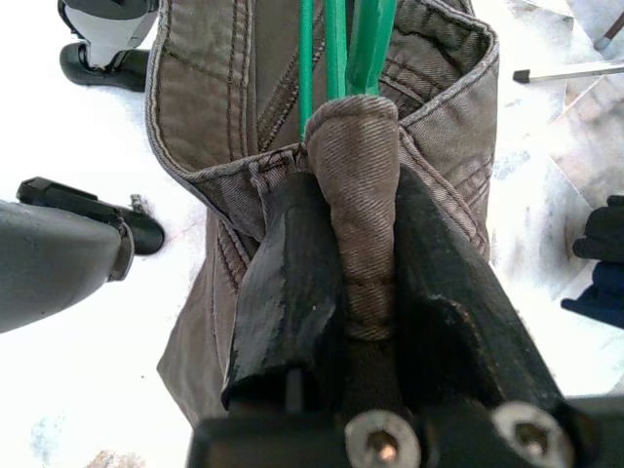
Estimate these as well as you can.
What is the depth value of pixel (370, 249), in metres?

0.06

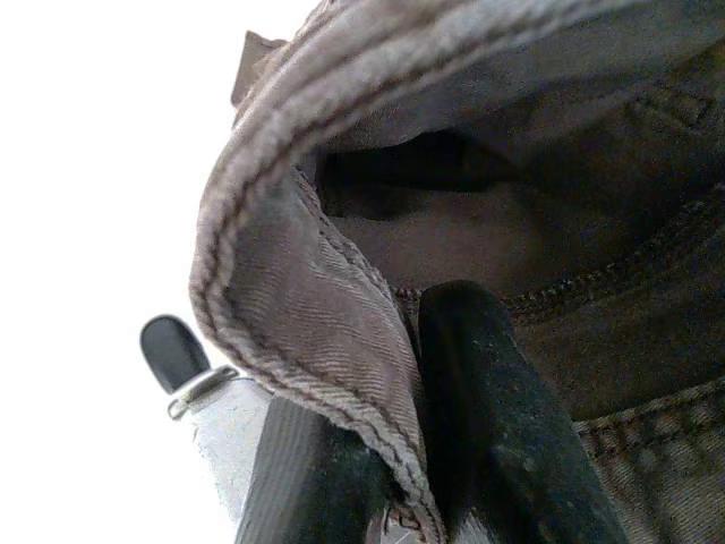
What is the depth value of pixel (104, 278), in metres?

0.58

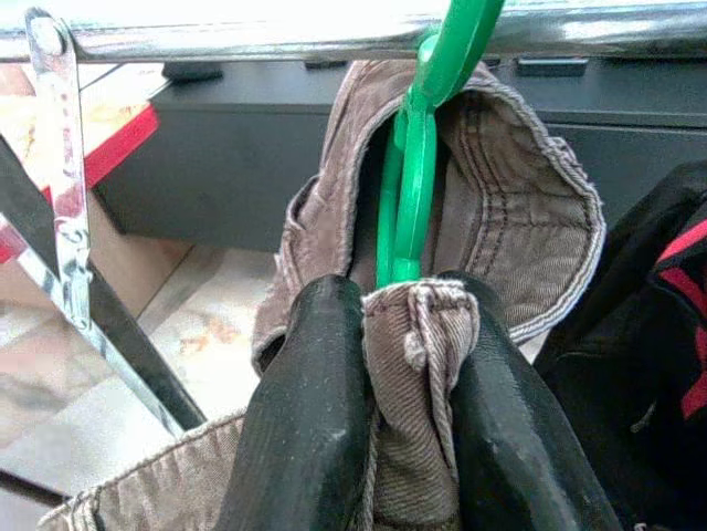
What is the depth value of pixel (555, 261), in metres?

0.11

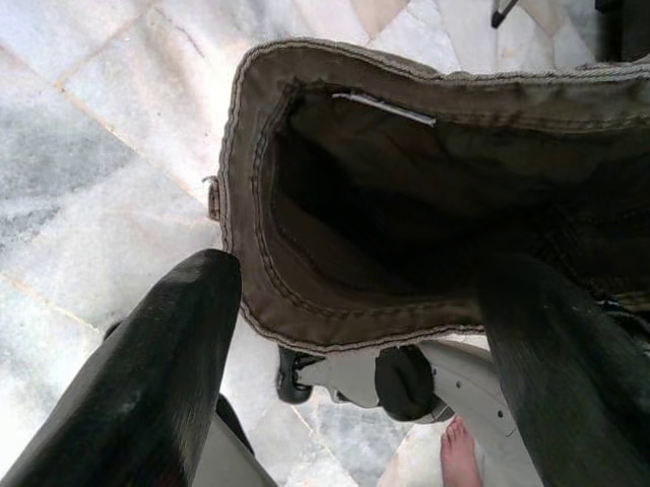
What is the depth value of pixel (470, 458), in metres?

0.78

